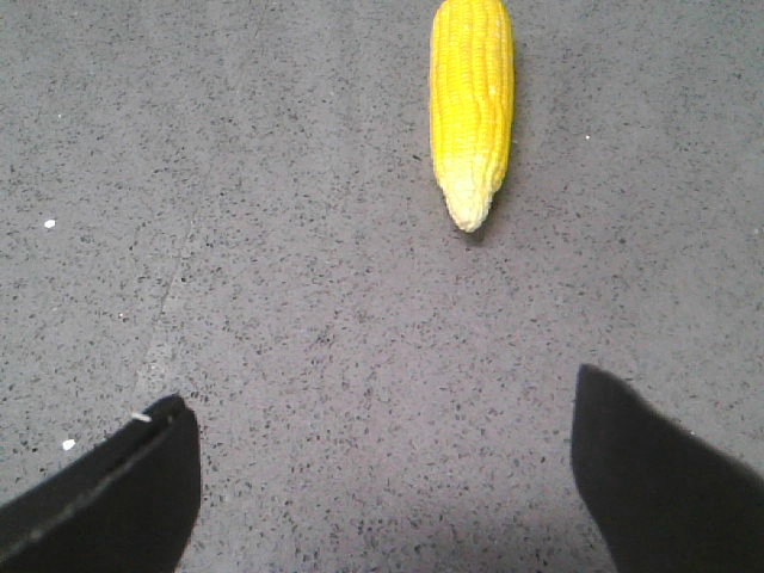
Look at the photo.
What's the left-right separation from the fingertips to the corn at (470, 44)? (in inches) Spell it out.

two inches to the right

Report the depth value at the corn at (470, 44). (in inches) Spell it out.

fourteen inches

